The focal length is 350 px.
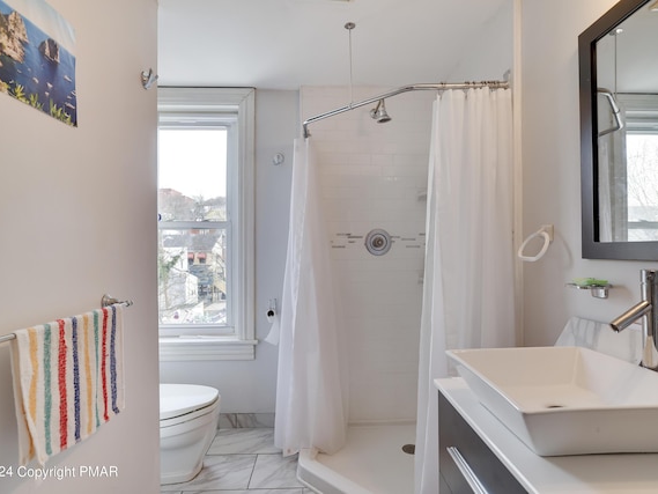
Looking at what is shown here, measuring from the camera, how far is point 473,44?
193 cm

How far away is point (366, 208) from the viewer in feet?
8.08

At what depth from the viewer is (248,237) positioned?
252 centimetres

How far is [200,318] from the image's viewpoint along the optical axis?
261cm

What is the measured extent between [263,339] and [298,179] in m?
1.17

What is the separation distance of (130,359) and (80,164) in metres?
0.70

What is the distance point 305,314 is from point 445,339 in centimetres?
90

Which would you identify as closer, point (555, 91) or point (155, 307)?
point (555, 91)

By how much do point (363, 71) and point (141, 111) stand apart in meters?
1.45

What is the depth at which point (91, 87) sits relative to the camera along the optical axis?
3.56 feet

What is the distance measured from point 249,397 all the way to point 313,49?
2.32 meters

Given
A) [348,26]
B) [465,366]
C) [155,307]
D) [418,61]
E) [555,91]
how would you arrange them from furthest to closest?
1. [418,61]
2. [348,26]
3. [155,307]
4. [555,91]
5. [465,366]

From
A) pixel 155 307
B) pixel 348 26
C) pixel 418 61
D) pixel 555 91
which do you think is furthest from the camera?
pixel 418 61

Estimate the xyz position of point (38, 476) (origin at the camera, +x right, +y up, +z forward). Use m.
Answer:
(-0.66, -0.52, 0.82)

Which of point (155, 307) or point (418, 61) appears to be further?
point (418, 61)

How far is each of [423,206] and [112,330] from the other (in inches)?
79.2

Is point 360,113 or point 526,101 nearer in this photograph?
point 526,101

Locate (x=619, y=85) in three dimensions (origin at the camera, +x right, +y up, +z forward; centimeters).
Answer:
(85, 47, 99)

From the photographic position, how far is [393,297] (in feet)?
8.08

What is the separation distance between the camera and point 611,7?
1.00 metres

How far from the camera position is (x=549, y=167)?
1299mm

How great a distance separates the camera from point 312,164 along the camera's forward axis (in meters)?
2.17

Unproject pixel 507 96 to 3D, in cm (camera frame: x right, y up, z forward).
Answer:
(76, 64, 146)
